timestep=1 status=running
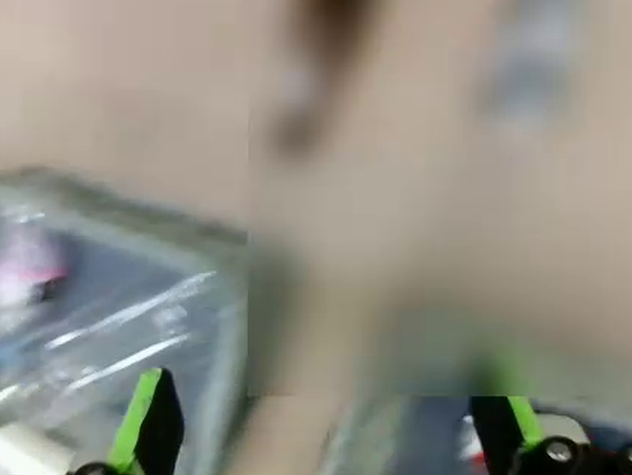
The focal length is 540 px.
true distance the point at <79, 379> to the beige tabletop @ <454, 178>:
37.5 centimeters
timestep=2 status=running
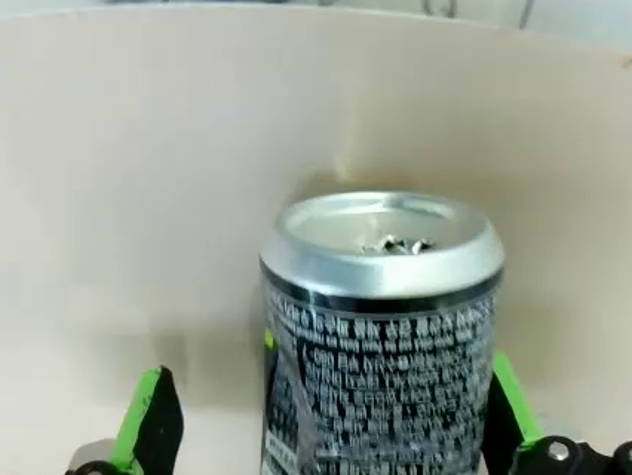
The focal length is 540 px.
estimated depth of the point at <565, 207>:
13.4 centimeters
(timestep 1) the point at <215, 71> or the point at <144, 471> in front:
The point at <144, 471>
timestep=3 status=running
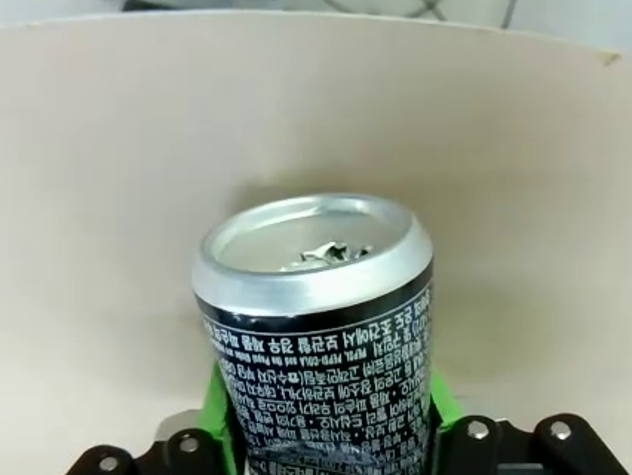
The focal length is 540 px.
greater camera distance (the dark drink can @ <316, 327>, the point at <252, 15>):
The point at <252, 15>
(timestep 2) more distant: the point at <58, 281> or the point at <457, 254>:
The point at <58, 281>
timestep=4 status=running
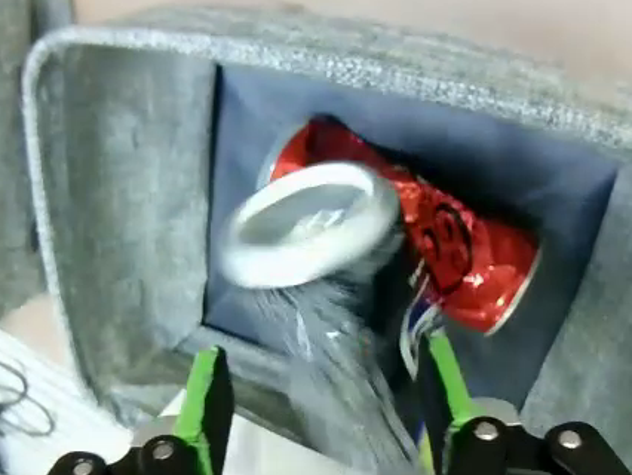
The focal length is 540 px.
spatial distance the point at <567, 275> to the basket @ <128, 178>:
23.3 centimeters
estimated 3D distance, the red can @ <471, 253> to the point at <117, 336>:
21.4 centimeters
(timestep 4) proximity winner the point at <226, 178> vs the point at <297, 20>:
The point at <297, 20>
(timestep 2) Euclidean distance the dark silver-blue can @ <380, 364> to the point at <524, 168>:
6.9 centimeters
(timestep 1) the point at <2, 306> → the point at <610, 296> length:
53.3 centimeters
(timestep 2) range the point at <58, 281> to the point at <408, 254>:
10.3 centimeters
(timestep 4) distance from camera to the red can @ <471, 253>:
22.1 centimeters
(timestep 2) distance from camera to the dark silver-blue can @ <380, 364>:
9.5 centimeters
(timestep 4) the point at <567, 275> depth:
25.3 centimeters
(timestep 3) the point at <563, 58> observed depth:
12.0 centimeters
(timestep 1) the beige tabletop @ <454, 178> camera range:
38.5 centimeters
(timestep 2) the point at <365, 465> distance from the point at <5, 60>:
13.3 centimeters
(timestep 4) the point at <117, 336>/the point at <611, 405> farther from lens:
The point at <117, 336>
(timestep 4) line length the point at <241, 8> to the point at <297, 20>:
4.9 centimeters
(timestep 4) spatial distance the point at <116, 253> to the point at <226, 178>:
7.6 centimeters
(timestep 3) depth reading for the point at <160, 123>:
12.7 centimeters
